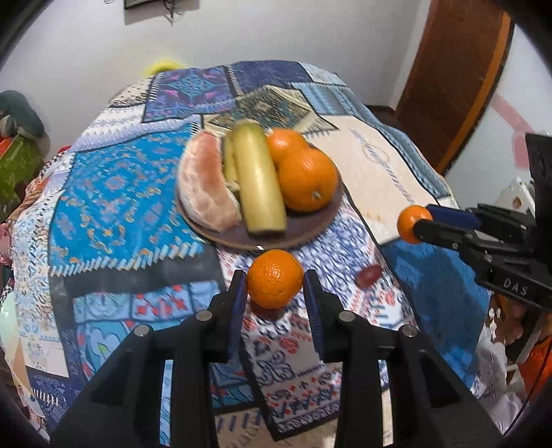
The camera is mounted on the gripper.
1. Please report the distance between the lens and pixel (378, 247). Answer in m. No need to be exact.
0.22 meters.
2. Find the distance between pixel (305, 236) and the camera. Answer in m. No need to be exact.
0.19 meters.
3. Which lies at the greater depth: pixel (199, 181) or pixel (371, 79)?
Pixel (371, 79).
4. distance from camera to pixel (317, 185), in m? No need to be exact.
0.19 meters.
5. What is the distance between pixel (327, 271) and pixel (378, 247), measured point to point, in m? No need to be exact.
0.07 meters.
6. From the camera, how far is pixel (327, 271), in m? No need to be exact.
0.19 meters.
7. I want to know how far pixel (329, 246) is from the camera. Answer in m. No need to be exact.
0.21 meters.
